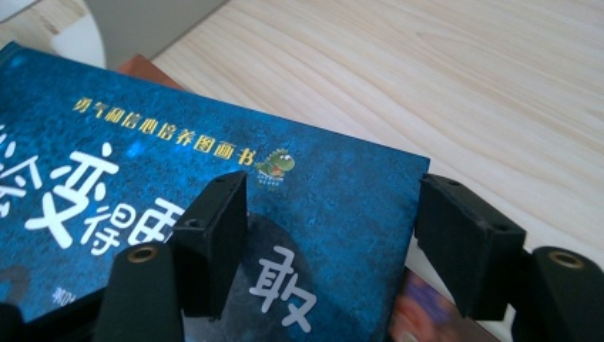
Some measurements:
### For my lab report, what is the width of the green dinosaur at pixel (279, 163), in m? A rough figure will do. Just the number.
0.01

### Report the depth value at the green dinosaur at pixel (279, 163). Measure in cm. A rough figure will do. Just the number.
10

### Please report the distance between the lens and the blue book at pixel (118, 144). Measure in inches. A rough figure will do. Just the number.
4

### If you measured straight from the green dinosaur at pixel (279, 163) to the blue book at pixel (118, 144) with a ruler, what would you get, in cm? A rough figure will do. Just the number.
6

